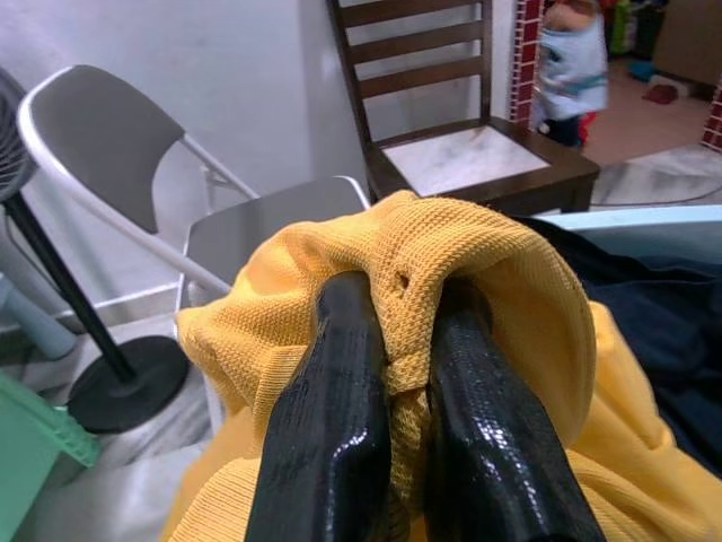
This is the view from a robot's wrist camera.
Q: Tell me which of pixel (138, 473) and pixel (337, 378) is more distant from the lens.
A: Pixel (138, 473).
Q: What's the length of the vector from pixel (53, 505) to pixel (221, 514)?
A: About 45.0 inches.
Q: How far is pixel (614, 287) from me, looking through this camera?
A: About 11.5 inches.
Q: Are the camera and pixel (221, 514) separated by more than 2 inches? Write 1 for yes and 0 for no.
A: 1
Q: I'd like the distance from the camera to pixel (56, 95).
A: About 25.2 inches.
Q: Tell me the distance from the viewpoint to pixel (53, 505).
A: About 37.7 inches.
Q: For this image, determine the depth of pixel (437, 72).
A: About 43.0 inches.
